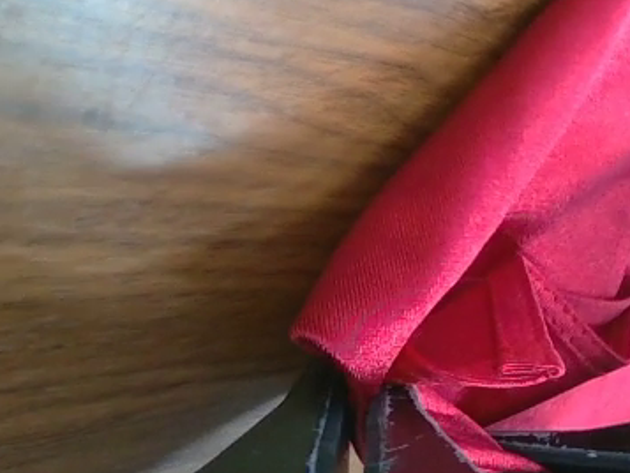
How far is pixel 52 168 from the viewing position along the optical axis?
0.101 m

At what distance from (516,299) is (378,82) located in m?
0.067

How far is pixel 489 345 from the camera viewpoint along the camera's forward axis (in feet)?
0.502

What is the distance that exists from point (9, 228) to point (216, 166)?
0.105 feet

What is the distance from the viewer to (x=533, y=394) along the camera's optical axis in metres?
0.202

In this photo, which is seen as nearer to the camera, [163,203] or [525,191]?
[163,203]

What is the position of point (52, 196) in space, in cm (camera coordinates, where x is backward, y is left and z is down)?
(-10.2, 3.7, -0.6)

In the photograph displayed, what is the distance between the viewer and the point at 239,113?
0.376 feet

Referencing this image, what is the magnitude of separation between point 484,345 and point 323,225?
4.8cm

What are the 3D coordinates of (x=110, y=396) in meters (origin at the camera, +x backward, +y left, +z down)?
(-0.122, 0.035, 0.027)

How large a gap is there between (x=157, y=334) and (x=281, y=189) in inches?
1.30

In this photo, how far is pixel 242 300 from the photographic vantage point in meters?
0.131

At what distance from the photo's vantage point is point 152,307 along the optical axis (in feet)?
0.394

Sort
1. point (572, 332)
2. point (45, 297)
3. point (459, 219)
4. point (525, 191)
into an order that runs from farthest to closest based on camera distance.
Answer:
1. point (572, 332)
2. point (525, 191)
3. point (459, 219)
4. point (45, 297)

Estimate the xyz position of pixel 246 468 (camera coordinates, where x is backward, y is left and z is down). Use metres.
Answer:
(-0.085, 0.008, 0.028)

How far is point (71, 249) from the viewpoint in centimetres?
10.7

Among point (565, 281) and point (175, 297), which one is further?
point (565, 281)

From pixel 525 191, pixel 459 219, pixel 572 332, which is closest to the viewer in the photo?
pixel 459 219

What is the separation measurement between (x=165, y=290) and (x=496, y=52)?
0.276ft

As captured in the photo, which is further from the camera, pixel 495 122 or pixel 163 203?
pixel 495 122

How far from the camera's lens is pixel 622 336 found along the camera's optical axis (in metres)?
0.221

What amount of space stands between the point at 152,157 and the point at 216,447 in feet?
0.210

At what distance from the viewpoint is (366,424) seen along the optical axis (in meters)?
0.100
